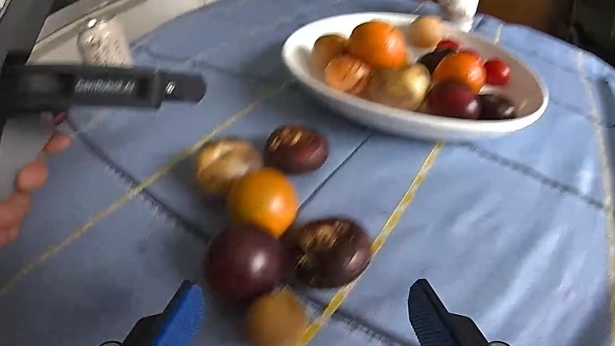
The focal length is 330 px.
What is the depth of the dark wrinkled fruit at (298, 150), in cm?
21.3
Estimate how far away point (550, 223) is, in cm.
17.8
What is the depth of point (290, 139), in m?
0.210
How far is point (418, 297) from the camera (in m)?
0.103
